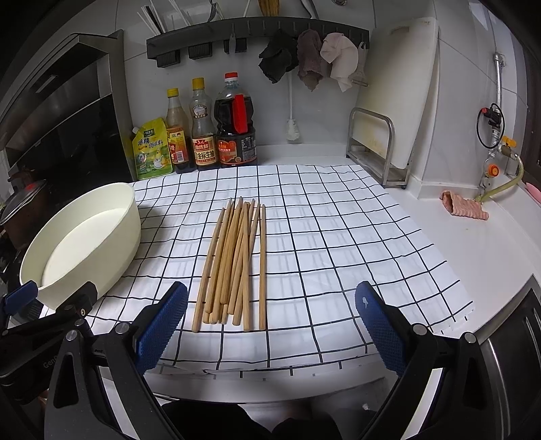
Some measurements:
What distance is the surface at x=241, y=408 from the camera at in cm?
13.8 cm, roughly.
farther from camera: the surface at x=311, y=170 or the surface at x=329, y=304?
The surface at x=311, y=170 is farther.
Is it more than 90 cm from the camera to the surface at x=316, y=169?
No
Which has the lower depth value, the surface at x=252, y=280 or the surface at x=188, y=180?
The nearer one is the surface at x=252, y=280.
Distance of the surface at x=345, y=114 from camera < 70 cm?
Yes
